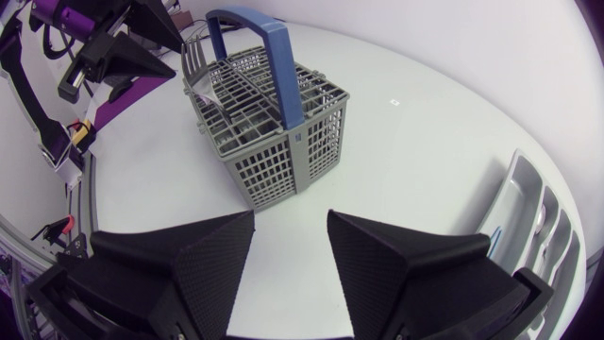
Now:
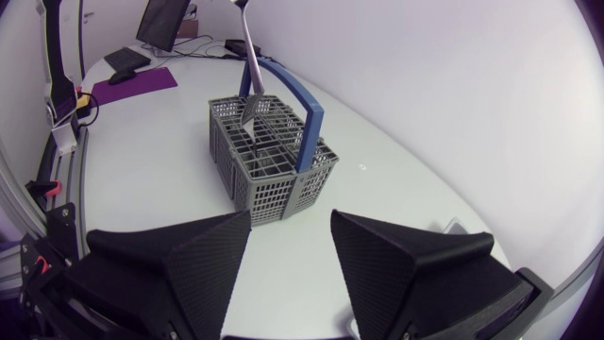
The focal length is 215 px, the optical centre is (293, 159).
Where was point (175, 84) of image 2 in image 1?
[172, 75]
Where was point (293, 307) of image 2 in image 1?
[323, 309]
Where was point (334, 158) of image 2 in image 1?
[342, 95]
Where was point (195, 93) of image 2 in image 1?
hidden
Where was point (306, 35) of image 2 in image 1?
out of view
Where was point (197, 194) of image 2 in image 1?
[198, 185]
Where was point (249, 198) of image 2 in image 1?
[236, 180]
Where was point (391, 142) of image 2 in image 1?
[422, 67]
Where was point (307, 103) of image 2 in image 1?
[258, 26]
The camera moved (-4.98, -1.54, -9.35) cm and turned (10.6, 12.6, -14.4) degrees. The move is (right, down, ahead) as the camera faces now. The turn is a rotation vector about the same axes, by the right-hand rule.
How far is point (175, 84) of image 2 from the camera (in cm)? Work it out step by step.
In image 1: (172, 75)
Lens distortion: too large to triangulate
Estimated depth ≈ 65.1 cm
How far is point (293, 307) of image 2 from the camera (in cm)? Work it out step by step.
In image 1: (323, 309)
Lens distortion: too large to triangulate
Estimated depth ≈ 24.5 cm
